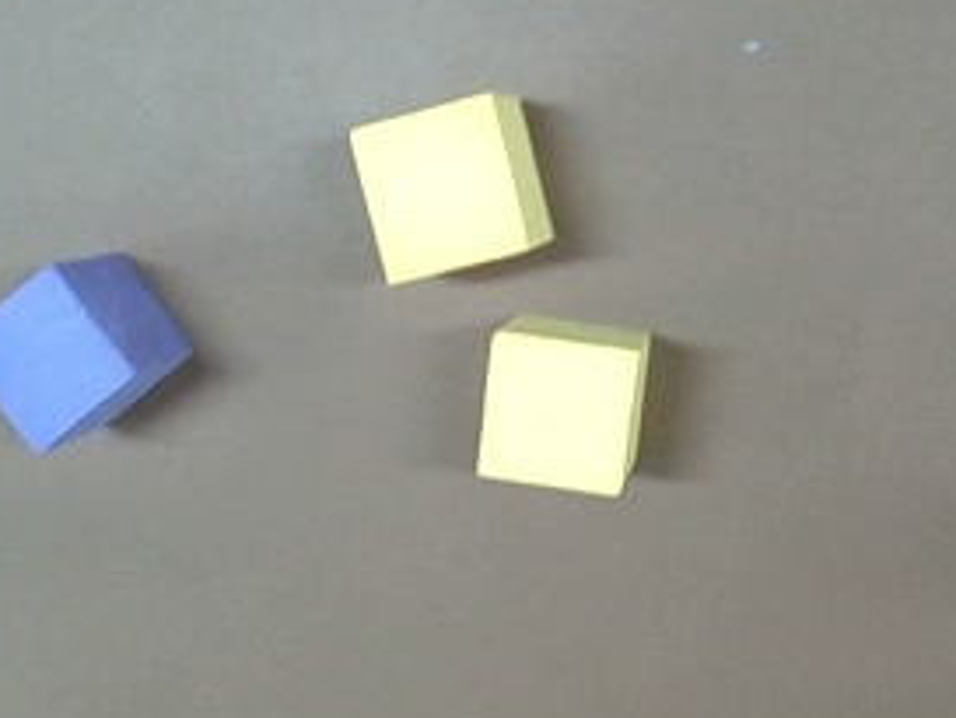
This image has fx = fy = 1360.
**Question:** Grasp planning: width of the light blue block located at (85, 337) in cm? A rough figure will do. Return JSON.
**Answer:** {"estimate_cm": 8}

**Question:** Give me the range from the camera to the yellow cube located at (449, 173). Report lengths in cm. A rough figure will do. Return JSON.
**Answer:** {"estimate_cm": 54}

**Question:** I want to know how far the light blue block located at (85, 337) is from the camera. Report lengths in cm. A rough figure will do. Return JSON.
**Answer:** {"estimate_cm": 57}

